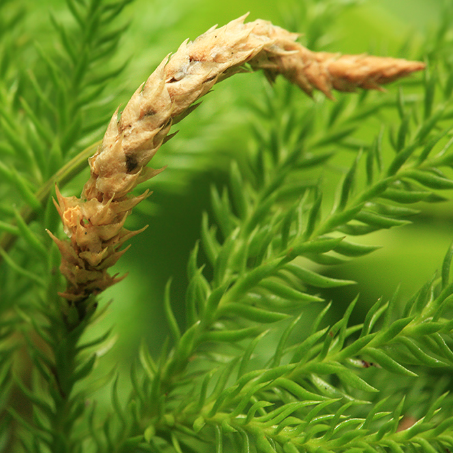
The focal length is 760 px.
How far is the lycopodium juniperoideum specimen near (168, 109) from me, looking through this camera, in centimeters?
6 centimeters
